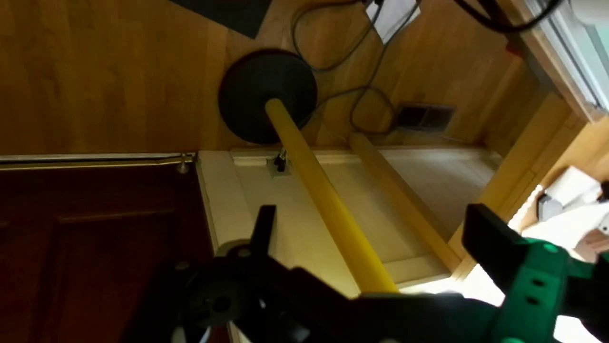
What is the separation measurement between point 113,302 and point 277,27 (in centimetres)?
87.4

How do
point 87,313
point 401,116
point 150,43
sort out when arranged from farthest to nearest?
point 401,116 → point 150,43 → point 87,313

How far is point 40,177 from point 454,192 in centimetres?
151.3

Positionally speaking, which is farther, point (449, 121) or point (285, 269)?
point (449, 121)

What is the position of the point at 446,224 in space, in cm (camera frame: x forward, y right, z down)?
(132.0, 52.5, 18.9)

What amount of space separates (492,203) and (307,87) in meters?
0.69

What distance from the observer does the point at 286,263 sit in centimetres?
100.2

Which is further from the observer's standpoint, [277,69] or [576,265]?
[277,69]

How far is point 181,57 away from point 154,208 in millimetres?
463

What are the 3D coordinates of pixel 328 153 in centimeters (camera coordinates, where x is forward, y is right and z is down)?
(146.5, 8.8, -8.6)

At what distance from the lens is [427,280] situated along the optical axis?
40.60 inches

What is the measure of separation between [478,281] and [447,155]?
3.043 ft

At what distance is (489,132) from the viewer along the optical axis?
69.58 inches

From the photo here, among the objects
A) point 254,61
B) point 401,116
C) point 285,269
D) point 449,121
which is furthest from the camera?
point 449,121

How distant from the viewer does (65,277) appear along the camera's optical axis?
83.4 cm

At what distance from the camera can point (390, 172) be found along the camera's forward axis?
1.35m

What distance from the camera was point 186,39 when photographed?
3.295 feet

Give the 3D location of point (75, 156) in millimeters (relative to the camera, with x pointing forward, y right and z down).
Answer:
(1095, -728, -55)

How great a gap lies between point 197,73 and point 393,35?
69.1 cm

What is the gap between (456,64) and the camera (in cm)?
142.7

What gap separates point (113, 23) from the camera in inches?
35.95

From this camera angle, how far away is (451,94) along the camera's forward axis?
1.52m

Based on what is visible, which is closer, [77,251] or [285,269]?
[285,269]
